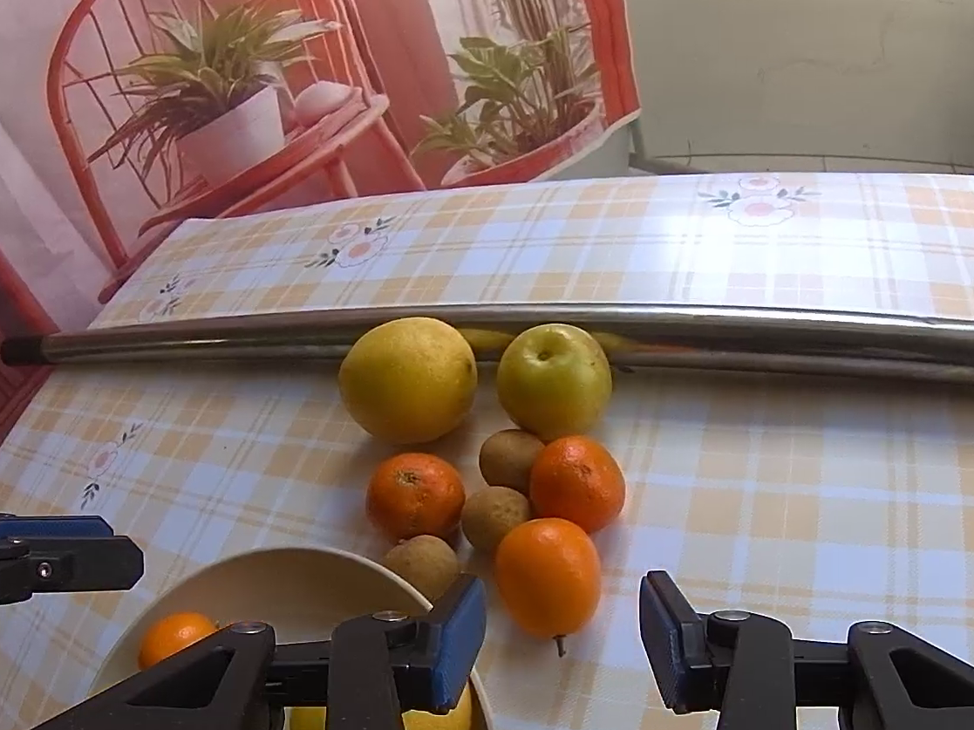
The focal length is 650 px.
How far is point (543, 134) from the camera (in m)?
1.003
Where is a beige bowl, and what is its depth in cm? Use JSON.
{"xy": [303, 593], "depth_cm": 23.7}
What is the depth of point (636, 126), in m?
1.195
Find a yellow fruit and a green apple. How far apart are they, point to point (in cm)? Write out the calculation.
Yellow fruit: pixel (410, 372), depth ≈ 26.0 cm
Green apple: pixel (555, 372), depth ≈ 24.7 cm
Gap across the image ≈ 5.9 cm
Depth gap = 26.0 - 24.7 = 1.3 cm
Distance = sqrt(gap across the image^2 + depth gap^2) = sqrt(5.9^2 + 1.3^2) = 6.0 cm
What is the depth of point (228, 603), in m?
0.240
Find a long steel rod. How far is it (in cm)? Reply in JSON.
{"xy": [914, 349], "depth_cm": 23.5}
